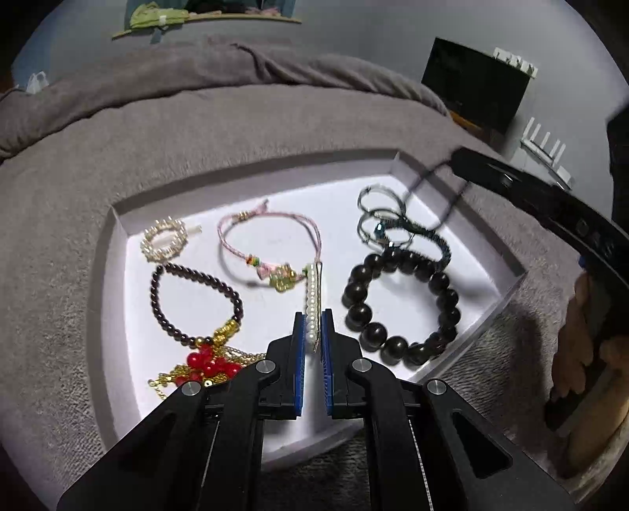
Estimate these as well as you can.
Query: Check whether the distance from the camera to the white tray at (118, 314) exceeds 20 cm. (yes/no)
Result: No
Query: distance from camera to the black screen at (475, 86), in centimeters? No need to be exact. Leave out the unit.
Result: 93
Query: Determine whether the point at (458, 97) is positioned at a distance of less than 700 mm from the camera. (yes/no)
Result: No
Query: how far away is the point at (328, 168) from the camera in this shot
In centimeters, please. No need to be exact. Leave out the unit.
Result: 22
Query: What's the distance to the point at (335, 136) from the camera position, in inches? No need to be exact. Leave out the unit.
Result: 13
